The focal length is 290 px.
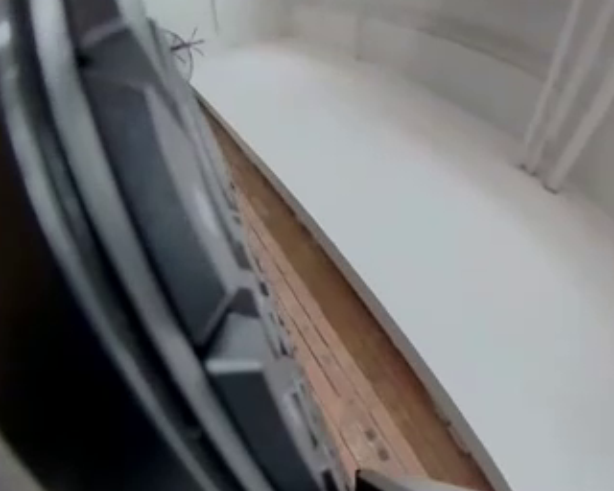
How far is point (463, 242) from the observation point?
105.9 cm

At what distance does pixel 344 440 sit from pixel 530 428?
0.557 meters

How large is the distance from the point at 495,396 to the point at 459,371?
133mm

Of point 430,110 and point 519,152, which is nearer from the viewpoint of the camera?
point 519,152

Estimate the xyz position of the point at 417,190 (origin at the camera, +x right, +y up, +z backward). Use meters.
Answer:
(0.478, 0.255, -1.273)

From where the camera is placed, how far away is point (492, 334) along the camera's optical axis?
78.6 centimetres

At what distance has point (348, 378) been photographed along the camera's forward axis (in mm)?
831

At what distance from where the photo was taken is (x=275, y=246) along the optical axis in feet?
4.029

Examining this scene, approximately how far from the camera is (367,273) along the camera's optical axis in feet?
3.127

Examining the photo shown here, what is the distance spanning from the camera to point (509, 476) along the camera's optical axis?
494mm

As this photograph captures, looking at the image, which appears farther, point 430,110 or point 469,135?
point 430,110

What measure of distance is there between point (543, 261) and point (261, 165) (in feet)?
4.411

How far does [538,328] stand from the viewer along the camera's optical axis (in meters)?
0.798

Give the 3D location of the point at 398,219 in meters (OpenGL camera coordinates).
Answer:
(0.353, 0.110, -1.136)

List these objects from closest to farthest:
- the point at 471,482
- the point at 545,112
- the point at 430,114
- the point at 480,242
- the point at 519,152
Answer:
1. the point at 471,482
2. the point at 480,242
3. the point at 545,112
4. the point at 519,152
5. the point at 430,114

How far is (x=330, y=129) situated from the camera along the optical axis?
166.9cm

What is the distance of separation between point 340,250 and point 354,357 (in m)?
0.377
